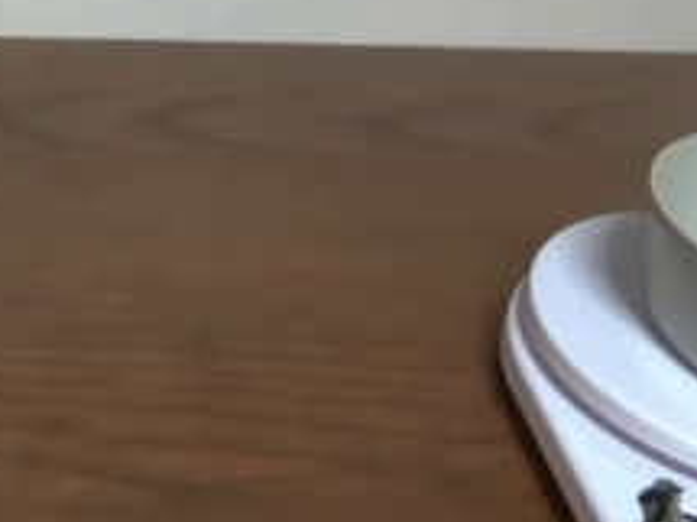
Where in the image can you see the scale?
(620, 367)

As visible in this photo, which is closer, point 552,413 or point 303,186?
point 552,413

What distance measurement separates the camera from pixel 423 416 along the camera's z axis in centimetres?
37.2

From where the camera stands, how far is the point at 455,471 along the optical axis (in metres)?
0.353

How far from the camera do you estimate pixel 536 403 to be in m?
0.357

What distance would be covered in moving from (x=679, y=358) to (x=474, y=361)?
73 millimetres

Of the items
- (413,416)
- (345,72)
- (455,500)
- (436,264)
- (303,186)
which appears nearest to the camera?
(455,500)

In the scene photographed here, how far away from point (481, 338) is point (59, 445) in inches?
6.52

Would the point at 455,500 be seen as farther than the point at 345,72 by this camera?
No

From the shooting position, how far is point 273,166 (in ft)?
1.638

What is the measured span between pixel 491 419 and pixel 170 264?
0.447 ft

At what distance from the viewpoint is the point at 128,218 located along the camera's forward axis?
443mm

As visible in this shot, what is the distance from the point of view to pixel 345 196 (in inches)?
19.12

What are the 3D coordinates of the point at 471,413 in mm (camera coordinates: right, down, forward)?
(40, 51, 377)

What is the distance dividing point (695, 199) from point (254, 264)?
16.2cm

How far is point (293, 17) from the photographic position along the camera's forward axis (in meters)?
0.618

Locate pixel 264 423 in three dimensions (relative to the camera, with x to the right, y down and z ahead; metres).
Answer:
(-0.029, 0.054, 0.355)

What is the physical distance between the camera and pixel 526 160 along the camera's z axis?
54.2cm
